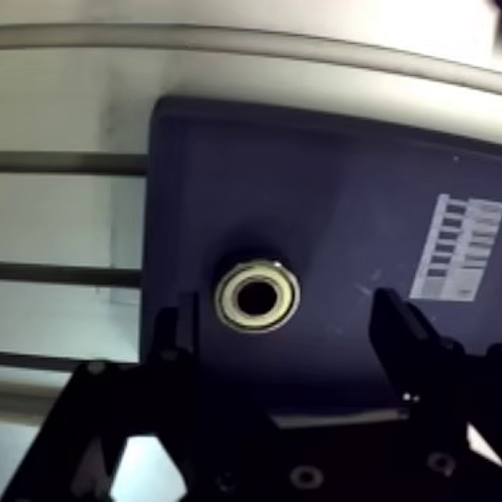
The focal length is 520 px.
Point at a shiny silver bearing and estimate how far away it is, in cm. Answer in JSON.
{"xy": [257, 293], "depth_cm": 20.5}
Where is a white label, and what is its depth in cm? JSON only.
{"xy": [465, 223], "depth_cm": 19.9}
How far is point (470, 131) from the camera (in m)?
0.187
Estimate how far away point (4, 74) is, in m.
0.176
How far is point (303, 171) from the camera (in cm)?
19.0
